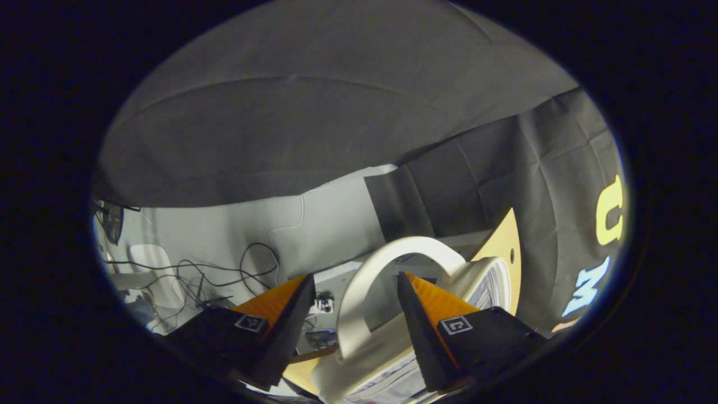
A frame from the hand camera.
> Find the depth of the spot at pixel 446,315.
7.7 cm.
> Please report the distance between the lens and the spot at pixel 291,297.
10.7 cm.
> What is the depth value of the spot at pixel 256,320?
6.4 cm.
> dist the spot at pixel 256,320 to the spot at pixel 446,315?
10.6 cm.
